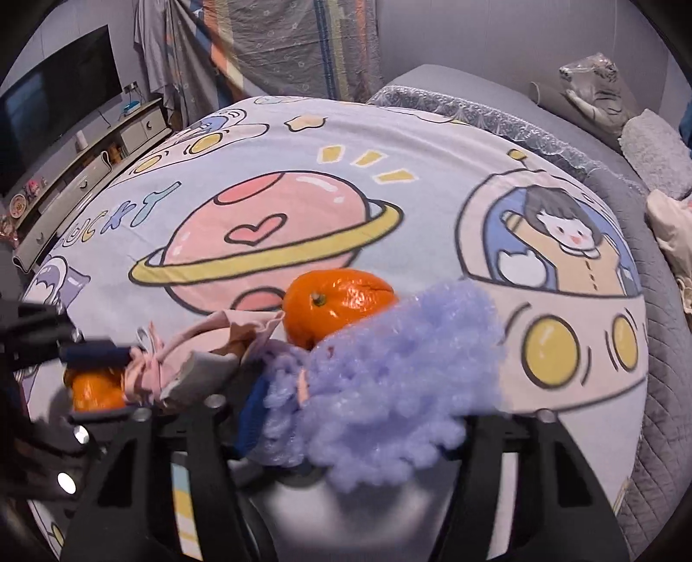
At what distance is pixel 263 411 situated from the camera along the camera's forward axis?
8.8 cm

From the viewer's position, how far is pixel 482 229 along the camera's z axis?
174 millimetres

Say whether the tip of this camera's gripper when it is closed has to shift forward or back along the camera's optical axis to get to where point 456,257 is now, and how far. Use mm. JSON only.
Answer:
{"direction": "forward", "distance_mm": 31}

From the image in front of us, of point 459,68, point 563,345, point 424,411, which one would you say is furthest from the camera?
point 459,68

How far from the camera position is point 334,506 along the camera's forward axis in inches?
3.39

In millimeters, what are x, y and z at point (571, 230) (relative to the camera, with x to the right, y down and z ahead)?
(204, -45, 172)

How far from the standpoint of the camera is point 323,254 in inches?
6.59

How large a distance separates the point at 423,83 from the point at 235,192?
1.143m

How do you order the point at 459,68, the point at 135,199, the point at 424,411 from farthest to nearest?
1. the point at 459,68
2. the point at 135,199
3. the point at 424,411

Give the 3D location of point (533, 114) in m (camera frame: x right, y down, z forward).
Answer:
(0.904, -0.801, 0.843)

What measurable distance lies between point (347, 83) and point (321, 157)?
1.437 metres

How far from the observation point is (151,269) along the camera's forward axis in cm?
16.7

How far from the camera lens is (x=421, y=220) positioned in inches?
7.12

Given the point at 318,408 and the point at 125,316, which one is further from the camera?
the point at 125,316

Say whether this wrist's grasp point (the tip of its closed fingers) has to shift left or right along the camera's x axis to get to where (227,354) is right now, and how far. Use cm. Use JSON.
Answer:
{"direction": "left", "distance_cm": 4.7}

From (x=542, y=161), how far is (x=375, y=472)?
13.96 inches

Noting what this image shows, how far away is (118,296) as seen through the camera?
0.504 feet

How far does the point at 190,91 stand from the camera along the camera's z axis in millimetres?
1490

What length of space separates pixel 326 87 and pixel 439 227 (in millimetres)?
1589

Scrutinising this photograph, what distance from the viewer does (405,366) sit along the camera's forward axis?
82 millimetres

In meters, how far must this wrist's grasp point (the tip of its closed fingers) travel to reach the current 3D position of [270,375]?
0.044

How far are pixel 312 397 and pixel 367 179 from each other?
182 millimetres

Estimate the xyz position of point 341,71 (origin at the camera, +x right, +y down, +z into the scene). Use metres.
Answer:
(-0.023, -1.201, 1.180)

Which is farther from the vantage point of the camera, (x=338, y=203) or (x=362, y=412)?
(x=338, y=203)

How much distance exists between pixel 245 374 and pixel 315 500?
0.219 feet

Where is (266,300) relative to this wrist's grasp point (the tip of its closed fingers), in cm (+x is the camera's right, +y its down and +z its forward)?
(-4.7, -2.5, 2.2)

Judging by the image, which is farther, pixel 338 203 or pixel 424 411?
pixel 338 203
